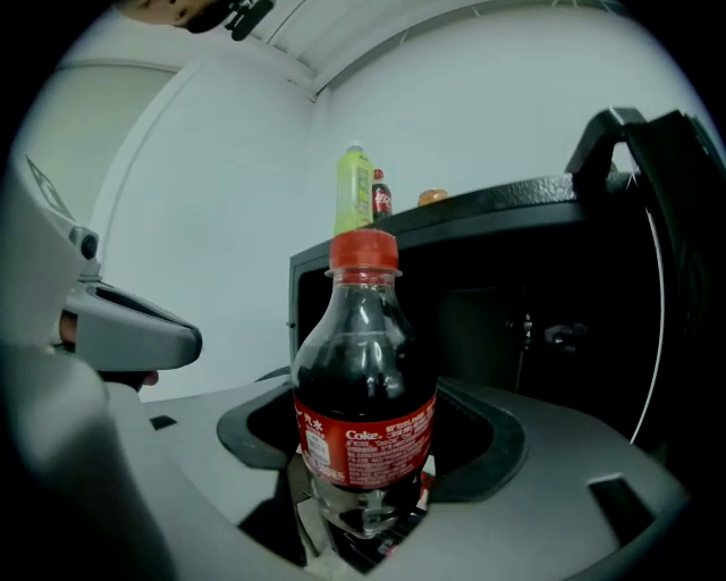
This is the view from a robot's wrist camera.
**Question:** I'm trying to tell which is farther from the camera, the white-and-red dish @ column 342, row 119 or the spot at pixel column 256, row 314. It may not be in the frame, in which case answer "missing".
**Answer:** missing

**Question:** What distance is the spot at pixel column 262, row 372 from the camera at? I need it in cm. Number only.
**Answer:** 71.4

**Question:** Is a cola bottle visible?
**Answer:** Yes.

